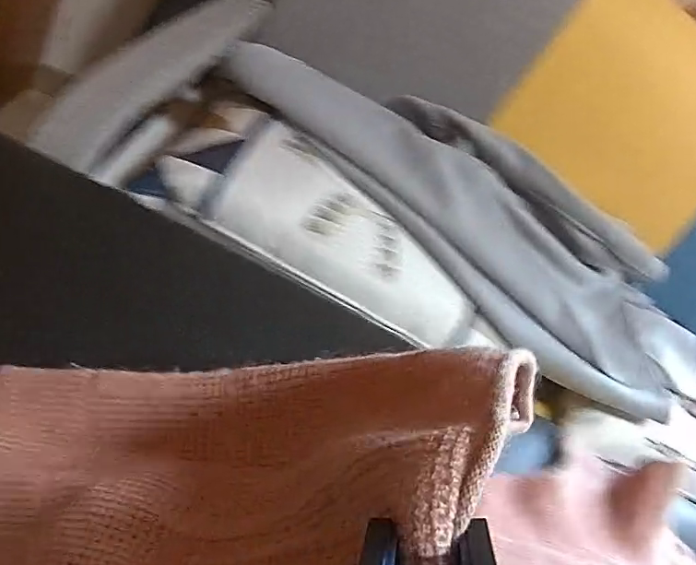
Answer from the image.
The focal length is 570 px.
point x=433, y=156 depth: 0.691 m
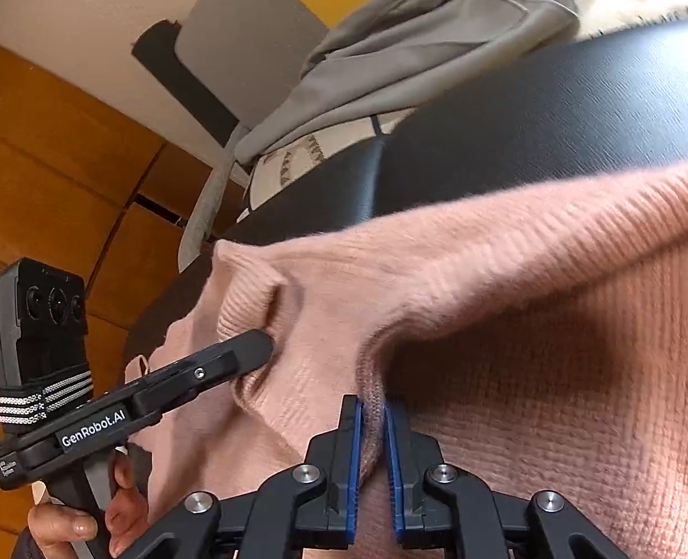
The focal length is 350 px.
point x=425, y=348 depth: 0.118 m
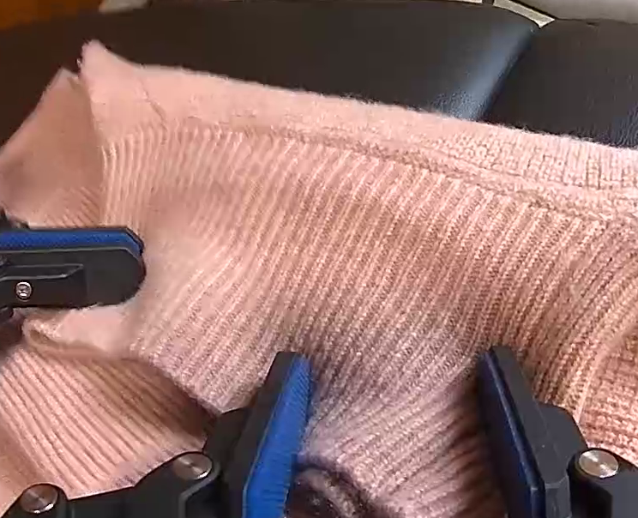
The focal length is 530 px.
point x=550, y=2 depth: 0.447 m
